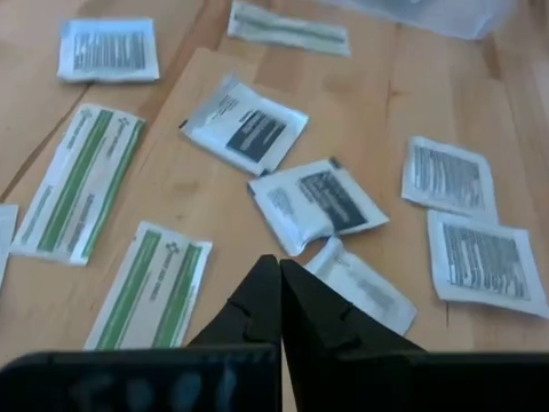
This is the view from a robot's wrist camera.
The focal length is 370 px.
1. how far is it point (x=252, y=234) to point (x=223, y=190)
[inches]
1.1 inches
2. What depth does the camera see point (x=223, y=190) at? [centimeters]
18.5 centimeters
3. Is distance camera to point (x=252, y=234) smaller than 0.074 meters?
no
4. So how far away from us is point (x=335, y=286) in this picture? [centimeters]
16.8 centimeters
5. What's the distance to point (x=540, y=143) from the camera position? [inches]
10.1 inches
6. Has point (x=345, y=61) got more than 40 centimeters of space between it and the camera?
no
